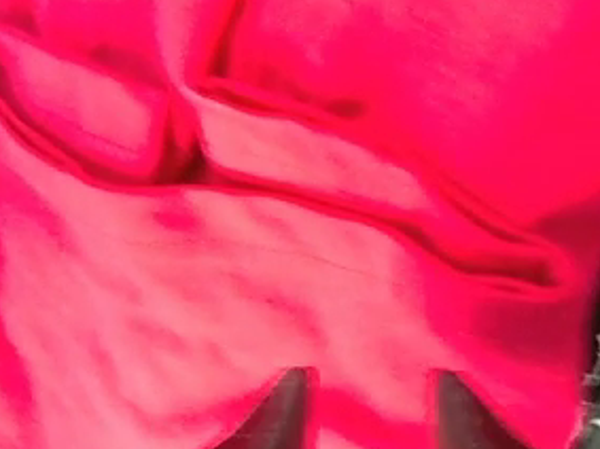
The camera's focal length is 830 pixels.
Operator: Estimate depth: the spot at pixel [200, 437]. (Unit: cm)
Robot: 22.8cm.
Operator: From the camera, how far is the spot at pixel [357, 68]? (Unit: cm)
Robot: 17.6cm.
Operator: Check: the spot at pixel [573, 212] nearer than 9.6cm to camera? Reply YES or NO.
Robot: NO.
Operator: What's the range from the camera to the spot at pixel [280, 26]? (Unit: cm)
Robot: 18.9cm.
Operator: What's the range from the camera to the spot at pixel [446, 126]? (Unit: cm)
Robot: 16.0cm.
